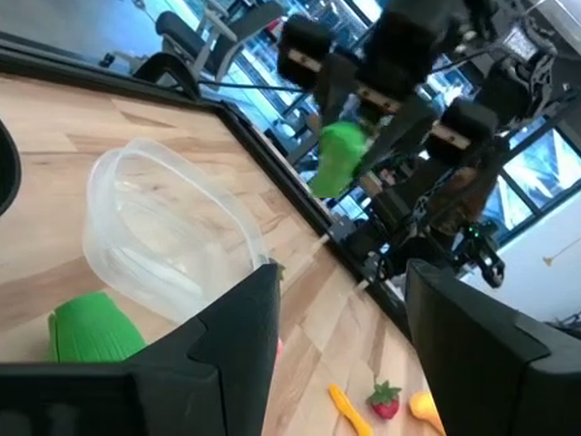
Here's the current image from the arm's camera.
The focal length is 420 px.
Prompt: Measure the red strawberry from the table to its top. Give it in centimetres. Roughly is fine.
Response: 3

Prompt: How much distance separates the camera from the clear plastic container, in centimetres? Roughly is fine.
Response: 39

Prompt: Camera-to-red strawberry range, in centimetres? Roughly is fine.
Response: 48

